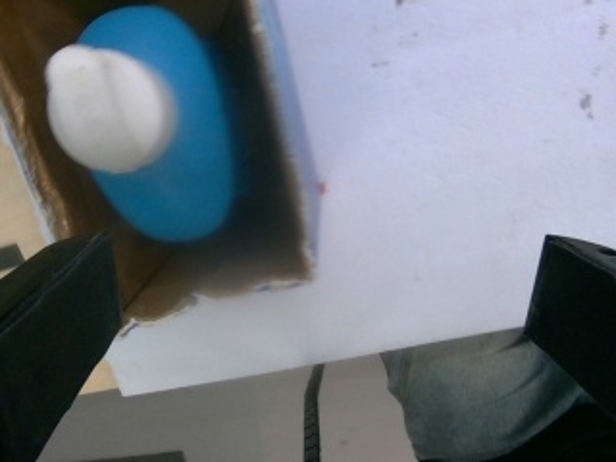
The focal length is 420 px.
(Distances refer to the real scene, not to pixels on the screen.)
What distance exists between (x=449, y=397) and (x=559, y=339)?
1.399ft

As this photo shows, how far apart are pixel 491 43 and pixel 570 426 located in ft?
1.293

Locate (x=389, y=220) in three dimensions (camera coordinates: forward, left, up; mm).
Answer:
(316, -60, 8)

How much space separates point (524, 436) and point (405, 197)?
0.332 meters

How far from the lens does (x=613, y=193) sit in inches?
12.16

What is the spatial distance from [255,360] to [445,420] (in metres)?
0.256

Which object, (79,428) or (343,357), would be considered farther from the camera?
(79,428)

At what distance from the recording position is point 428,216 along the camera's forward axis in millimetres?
314

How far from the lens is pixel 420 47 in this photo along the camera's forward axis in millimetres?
282

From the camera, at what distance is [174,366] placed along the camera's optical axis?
352 millimetres

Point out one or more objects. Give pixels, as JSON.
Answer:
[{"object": "blue bottle", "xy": [162, 145]}]

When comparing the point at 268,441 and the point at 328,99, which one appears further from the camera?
the point at 268,441

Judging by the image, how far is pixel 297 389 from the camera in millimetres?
1058

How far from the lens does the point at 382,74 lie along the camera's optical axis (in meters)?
0.287

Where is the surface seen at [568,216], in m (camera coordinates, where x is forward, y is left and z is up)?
(0.314, -0.189, 0.011)

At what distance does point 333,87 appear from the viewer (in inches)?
11.38

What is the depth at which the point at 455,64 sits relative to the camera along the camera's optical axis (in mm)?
285

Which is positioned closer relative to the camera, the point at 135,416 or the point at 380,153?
the point at 380,153
